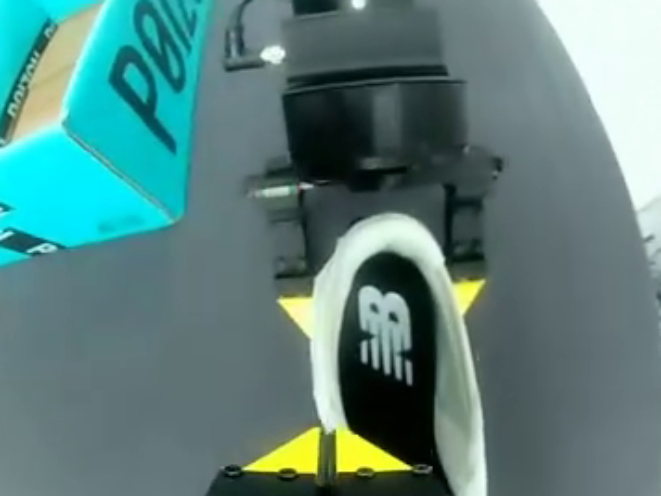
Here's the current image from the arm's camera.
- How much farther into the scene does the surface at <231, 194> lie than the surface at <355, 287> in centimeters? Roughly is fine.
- 8 centimeters.
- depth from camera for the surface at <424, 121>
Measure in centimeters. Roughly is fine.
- 12 centimeters.
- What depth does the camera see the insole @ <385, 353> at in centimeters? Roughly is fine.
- 23 centimeters.
